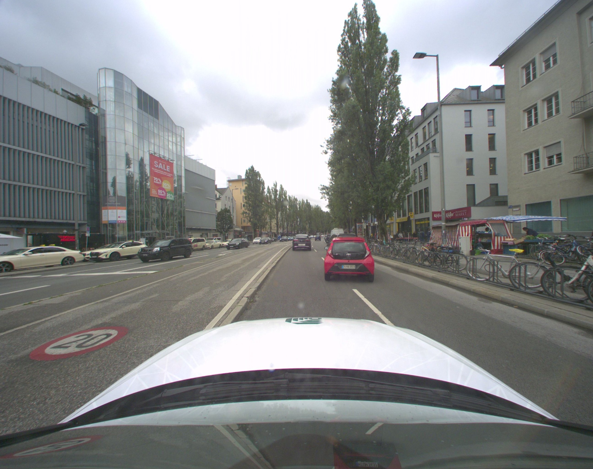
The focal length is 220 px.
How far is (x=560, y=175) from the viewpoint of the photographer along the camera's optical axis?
1730cm

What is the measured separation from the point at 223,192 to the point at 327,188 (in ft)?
189

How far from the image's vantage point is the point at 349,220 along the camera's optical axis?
5200cm

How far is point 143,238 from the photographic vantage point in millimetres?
33966

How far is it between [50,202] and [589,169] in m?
53.0

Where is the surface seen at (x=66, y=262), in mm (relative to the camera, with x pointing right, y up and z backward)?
(-16076, -1961, -15229)

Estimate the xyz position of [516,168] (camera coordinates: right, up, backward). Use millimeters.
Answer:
(20198, 5953, -20726)

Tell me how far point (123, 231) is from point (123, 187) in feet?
20.1

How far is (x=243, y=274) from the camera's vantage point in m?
8.30

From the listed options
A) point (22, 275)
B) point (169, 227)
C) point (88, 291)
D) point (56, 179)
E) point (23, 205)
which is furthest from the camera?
point (169, 227)

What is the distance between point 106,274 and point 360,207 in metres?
27.4

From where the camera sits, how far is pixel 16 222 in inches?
1000

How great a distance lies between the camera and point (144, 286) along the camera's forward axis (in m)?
6.63

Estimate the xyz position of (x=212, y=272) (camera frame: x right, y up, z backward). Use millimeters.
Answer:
(-3500, -1542, -8802)

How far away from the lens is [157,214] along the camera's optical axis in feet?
121

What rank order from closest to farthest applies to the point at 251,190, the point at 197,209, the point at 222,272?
1. the point at 222,272
2. the point at 197,209
3. the point at 251,190

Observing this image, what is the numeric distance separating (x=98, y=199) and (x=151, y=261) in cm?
2762

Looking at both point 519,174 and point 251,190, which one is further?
point 251,190

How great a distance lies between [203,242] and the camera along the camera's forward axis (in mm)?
32876

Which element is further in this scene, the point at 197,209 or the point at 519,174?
the point at 197,209

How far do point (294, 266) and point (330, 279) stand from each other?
3.71 m

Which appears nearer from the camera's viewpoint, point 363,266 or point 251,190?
point 363,266

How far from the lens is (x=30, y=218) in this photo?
2646 centimetres
